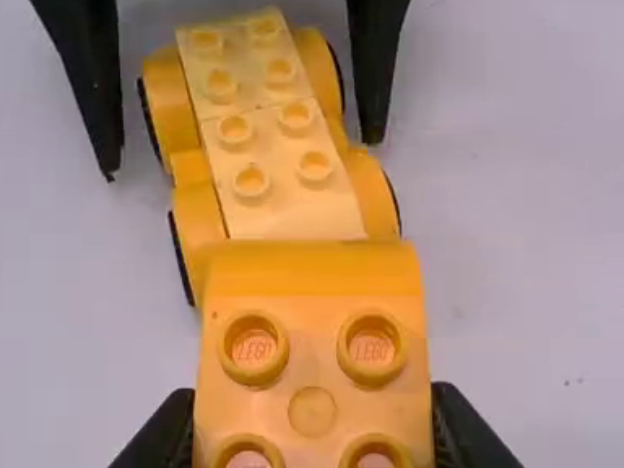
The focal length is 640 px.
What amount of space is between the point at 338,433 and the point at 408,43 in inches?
7.13

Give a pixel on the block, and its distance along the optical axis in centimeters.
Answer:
(312, 413), 8.3 centimeters

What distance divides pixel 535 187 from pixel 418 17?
8.3cm

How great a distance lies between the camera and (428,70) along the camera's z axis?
22.7 centimetres

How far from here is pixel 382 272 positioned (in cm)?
9.3

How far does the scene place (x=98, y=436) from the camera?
0.544ft

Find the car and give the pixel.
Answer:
(259,140)

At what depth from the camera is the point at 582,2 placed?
24.6cm

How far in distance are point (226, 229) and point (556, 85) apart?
0.459ft

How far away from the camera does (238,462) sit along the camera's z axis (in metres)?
0.081

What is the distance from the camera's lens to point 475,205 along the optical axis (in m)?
0.201

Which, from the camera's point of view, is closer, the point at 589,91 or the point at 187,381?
the point at 187,381

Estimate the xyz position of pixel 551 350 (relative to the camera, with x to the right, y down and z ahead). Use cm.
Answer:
(6.7, 3.2, 18.0)

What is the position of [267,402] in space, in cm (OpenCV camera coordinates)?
(-0.6, 2.2, 8.4)

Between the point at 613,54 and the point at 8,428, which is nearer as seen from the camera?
the point at 8,428

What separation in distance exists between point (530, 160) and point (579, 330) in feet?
0.193

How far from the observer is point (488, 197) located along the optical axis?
0.202 meters

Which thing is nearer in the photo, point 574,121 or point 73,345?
point 73,345

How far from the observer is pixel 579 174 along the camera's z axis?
20.7 cm
